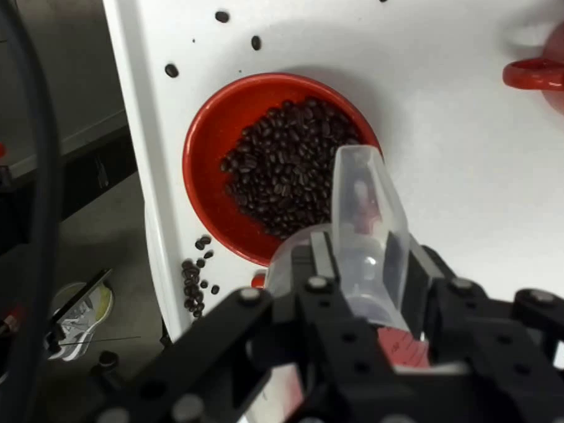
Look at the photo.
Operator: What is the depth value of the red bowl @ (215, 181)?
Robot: Depth: 41cm.
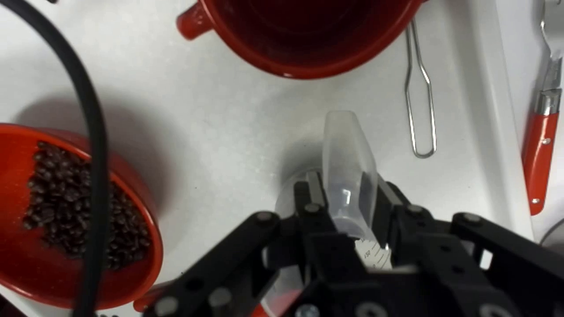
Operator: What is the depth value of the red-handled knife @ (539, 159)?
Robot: Depth: 23cm.
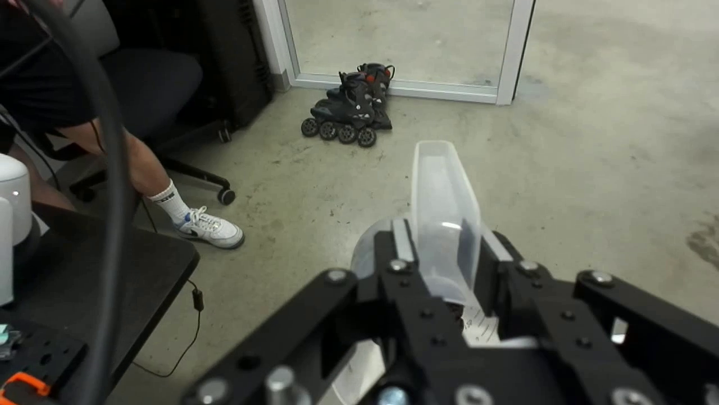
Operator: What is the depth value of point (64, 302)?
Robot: Depth: 45cm.
